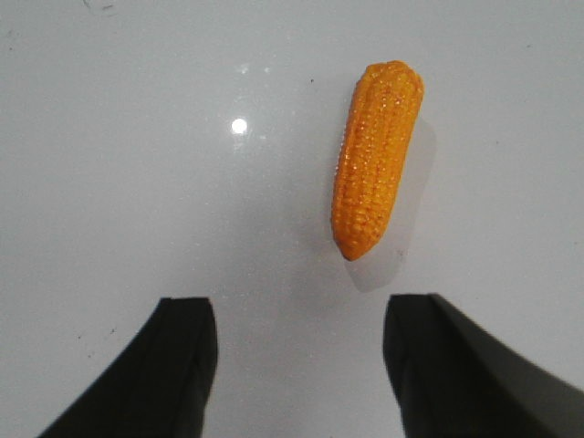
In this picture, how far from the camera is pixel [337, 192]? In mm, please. 286 mm
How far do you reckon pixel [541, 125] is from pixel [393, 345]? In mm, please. 279 mm
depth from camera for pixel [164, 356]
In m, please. 0.088 m
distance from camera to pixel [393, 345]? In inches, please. 4.1 in
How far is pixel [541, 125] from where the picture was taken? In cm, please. 31.8 cm
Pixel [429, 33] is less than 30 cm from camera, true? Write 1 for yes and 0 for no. 0
